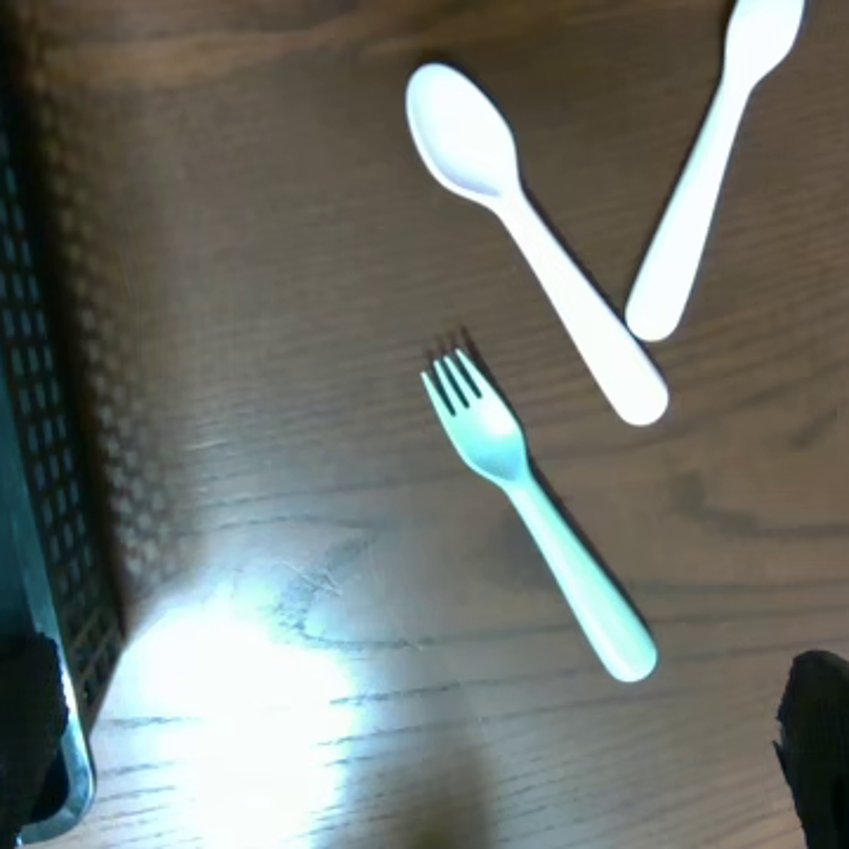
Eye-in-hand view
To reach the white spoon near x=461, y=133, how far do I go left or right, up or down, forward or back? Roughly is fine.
1 in to the right; 2 in up; 9 in forward
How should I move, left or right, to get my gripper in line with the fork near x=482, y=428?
Right
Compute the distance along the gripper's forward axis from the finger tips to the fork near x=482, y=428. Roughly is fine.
8 in
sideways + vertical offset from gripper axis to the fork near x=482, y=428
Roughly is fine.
1 in to the right; 2 in down
